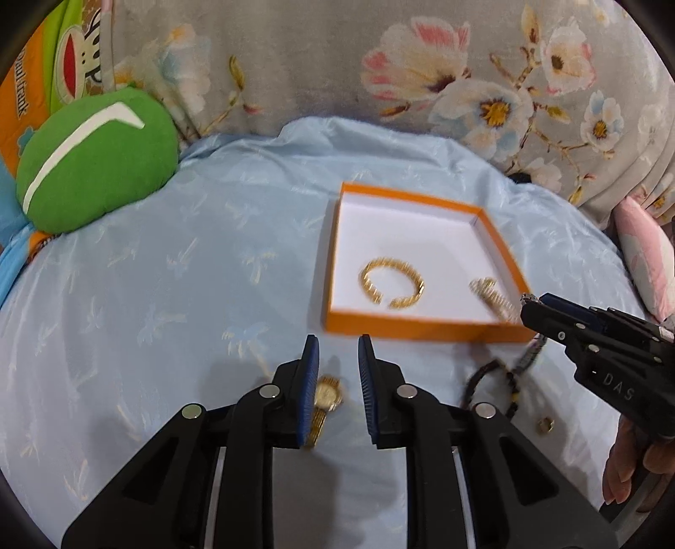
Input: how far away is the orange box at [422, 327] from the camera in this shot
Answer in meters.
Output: 0.187 meters
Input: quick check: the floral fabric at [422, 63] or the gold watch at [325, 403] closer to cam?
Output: the gold watch
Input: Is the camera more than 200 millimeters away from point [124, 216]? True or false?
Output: true
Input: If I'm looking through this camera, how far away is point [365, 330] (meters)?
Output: 0.193 meters
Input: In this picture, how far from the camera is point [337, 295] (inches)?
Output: 8.9 inches
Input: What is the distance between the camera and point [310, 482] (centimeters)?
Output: 11.9 centimeters
